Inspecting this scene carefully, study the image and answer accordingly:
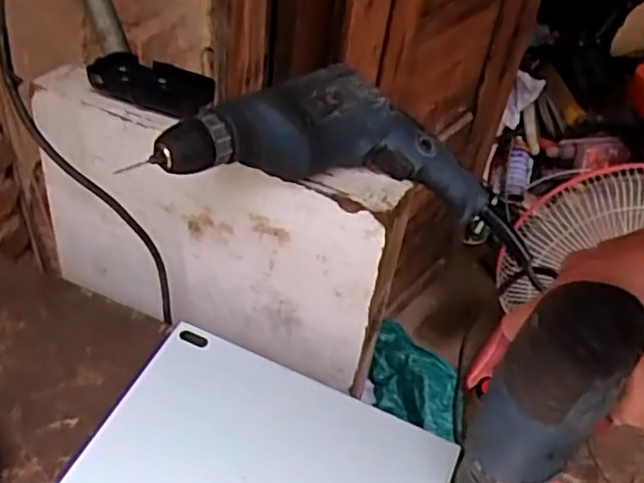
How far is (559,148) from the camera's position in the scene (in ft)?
6.016

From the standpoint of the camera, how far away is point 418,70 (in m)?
1.028

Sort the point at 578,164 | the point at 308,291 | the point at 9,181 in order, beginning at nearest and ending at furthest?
the point at 308,291 → the point at 9,181 → the point at 578,164

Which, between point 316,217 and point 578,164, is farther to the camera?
point 578,164

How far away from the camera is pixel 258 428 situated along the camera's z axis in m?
0.491

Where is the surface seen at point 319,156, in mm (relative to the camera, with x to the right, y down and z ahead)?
(-2, -67, 523)

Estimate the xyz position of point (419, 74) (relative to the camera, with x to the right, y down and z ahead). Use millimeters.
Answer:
(152, -260, 1038)

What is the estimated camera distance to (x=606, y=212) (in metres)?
1.086

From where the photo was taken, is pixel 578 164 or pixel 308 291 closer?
pixel 308 291

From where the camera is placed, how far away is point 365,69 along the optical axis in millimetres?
916

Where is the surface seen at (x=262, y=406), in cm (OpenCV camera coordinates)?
(-4.5, 12.4, 50.3)

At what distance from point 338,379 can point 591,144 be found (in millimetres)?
1455

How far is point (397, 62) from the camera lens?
0.976 metres

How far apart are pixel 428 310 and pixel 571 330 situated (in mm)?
1297

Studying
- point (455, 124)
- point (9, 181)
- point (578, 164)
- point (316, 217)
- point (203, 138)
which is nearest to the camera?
point (203, 138)

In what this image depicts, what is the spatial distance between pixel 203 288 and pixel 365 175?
0.700 ft

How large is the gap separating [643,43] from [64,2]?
1868 mm

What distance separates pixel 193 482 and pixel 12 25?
1.690ft

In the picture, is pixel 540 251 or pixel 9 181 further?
pixel 540 251

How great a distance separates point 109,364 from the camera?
0.526 meters

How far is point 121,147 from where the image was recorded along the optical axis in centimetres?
60.8

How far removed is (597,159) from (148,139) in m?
1.536

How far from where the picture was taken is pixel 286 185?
1.778 feet
